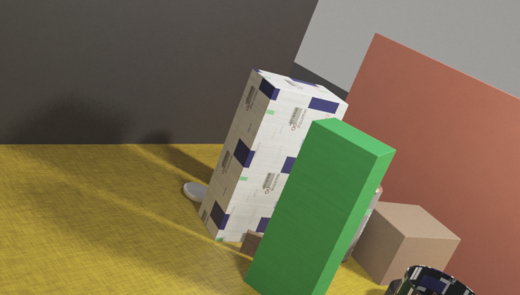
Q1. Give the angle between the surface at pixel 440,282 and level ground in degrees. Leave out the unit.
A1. 90

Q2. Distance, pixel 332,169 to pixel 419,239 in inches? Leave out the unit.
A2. 10.8

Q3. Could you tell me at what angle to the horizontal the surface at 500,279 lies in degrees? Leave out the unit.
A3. 90

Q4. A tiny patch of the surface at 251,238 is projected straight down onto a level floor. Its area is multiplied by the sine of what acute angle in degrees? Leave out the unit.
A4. 0

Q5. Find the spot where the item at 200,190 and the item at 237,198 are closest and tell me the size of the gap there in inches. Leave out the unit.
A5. 1.0

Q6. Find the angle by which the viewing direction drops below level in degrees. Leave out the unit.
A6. 19

